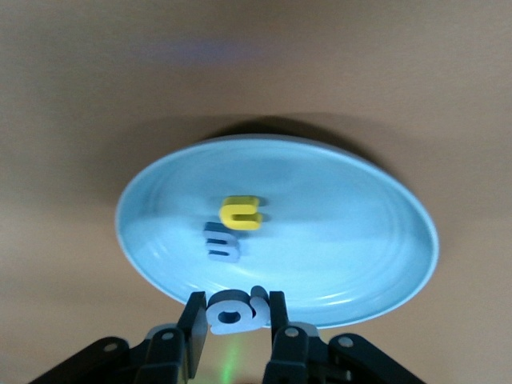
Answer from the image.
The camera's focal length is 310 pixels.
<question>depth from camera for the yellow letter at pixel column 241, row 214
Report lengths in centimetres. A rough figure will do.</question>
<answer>Roughly 19 cm.</answer>
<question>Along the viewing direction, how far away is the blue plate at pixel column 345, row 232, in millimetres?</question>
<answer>Its depth is about 196 mm.</answer>
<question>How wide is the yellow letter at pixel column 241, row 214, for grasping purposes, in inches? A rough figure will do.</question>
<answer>Something like 1 in.</answer>
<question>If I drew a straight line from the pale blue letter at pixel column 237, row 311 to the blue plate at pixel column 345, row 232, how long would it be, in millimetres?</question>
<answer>It comes to 86 mm.</answer>
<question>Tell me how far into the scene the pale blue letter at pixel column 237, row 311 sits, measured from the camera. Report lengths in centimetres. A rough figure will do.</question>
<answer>That's 15 cm.</answer>
